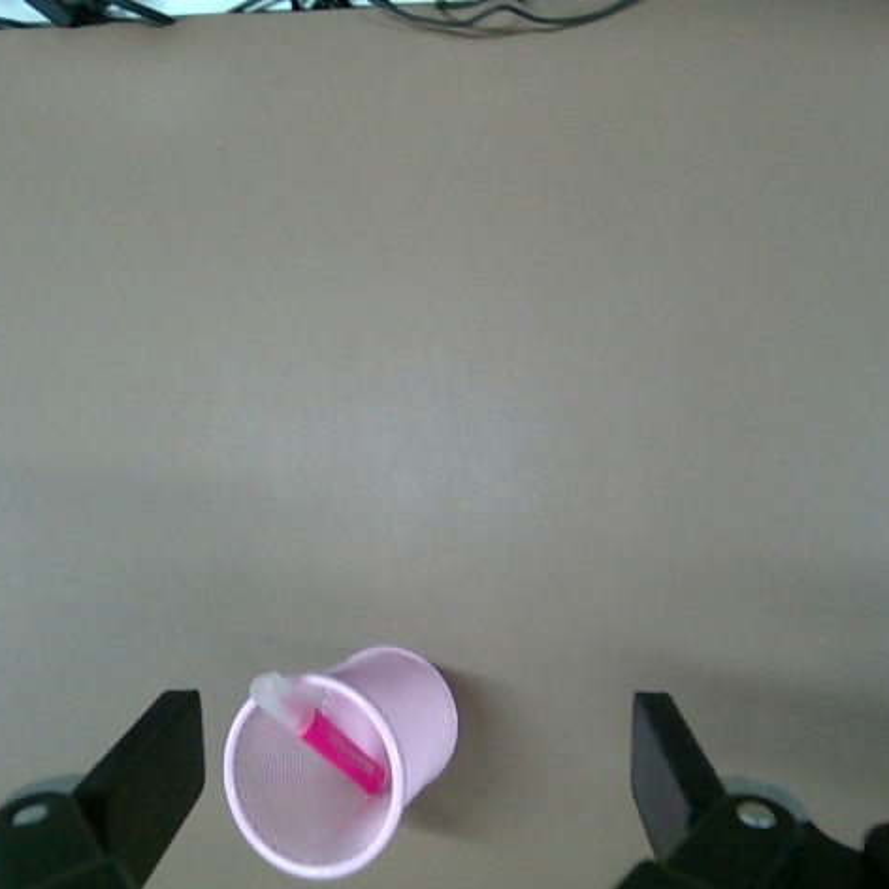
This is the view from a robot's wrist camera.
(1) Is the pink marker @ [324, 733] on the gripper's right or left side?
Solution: left
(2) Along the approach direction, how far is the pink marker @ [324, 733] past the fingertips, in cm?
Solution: ~19.2 cm
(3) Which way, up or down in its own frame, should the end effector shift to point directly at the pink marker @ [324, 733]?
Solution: down
